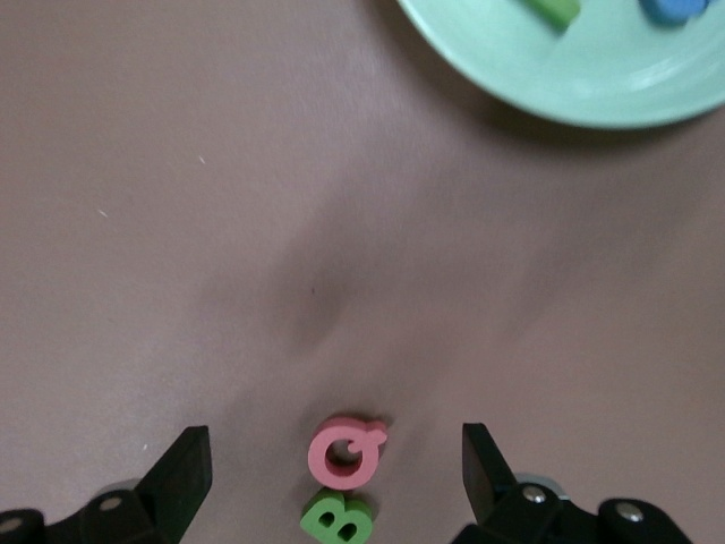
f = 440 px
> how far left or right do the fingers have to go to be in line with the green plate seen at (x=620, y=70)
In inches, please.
Best guess: 4.6 inches right.
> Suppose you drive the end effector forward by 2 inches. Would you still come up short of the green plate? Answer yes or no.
no
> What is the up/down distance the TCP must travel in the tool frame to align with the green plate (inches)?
A correction of 5.5 inches up.
